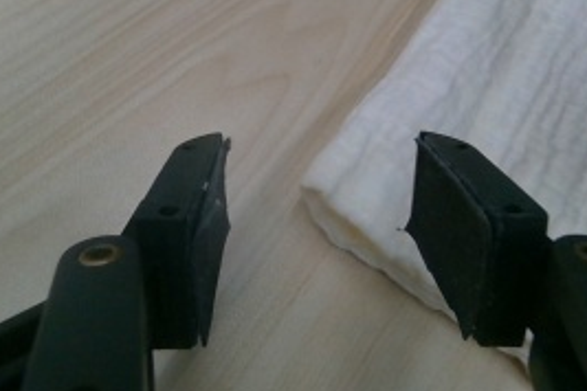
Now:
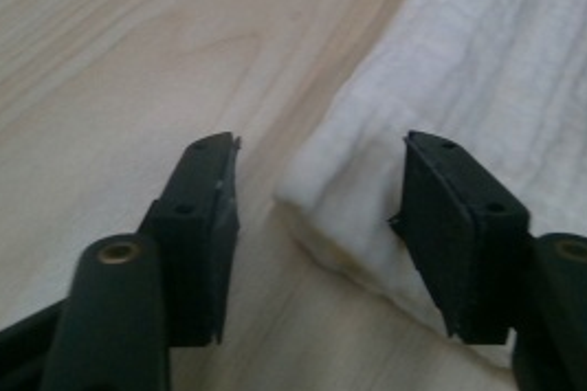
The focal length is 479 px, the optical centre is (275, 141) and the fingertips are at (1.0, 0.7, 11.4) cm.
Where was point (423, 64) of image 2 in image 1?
[416, 95]
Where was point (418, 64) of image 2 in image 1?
[413, 95]
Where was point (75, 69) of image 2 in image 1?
[149, 95]
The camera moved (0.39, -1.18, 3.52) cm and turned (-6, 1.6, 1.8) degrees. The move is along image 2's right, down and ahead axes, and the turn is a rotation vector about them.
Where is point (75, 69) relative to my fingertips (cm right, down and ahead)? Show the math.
In image 1: (149, 95)
Lens distortion: small
With the camera's turn undone = (149, 95) rotated by (6, -1.6, -1.8) degrees = (130, 47)
Shift in x = 130 - 75 = 55 px
Pixels from centre = 130 - 275 = -145 px
Depth = (focal length × move right - pixels from centre × move ahead) / shift = (479 × 0.39 - (-145) × 3.52) / 55 = (186.81 - (-510.4)) / 55 = 697.21 / 55 = 12.7 cm
Right of the camera = (x - centre x) × depth / focal length = (75 - 275) × 12.7 / 479 = -5.3 cm
Down from the camera = (y - centre y) × depth / focal length = (69 - 141) × 12.7 / 479 = -1.9 cm
From the fingertips = (right, down, depth) - fingertips = (-5.3, -1.9, 12.7) - (1.0, 0.7, 11.4) = (-6.3, -2.6, 1.3) cm
Between the fingers? no
